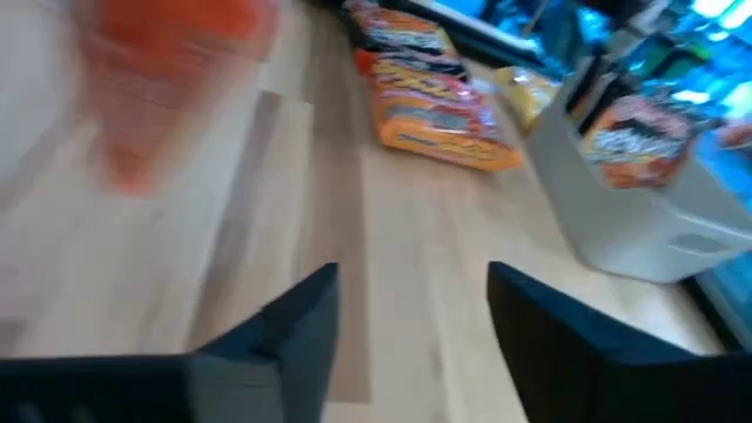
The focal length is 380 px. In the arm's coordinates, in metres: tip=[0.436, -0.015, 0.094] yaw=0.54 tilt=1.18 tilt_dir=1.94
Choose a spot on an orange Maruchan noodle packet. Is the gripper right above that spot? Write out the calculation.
Orange Maruchan noodle packet: pixel (431, 115)
Where the gripper would land: (323, 396)
Gap right in the image ≈ 0.052 m
Gap up in the image ≈ 0.204 m
Image right, in the arm's axes = (cos(yaw), sin(yaw)) = (cos(0.54), sin(0.54)) = (0.858, 0.514)
Image up, in the arm's axes = (-sin(yaw), cos(yaw)) = (-0.514, 0.858)
Move = gap right × image right + gap up × image up = 0.052 × (0.858, 0.514) + 0.204 × (-0.514, 0.858) = (-0.060, 0.202) m
New position = tip + move = (0.436, -0.015) + (-0.060, 0.202) = (0.376, 0.187) m
Distance to move = √((-0.060)² + 0.202²) = 0.211 m
Lined up (within 0.02 m)? 0.211 ≥ 0.02, so no
